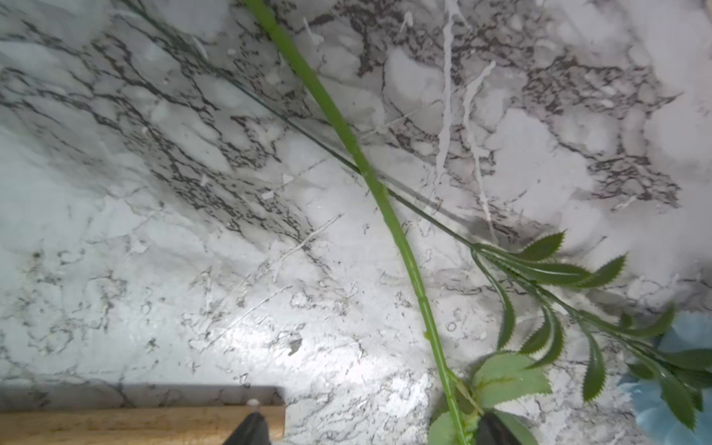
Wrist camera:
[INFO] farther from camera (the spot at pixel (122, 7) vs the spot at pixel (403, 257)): The spot at pixel (403, 257)
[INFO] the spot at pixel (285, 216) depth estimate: 14 centimeters
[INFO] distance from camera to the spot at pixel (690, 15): 15 centimeters
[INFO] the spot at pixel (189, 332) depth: 15 centimeters
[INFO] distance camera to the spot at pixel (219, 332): 15 centimeters
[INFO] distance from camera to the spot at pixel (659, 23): 15 centimeters
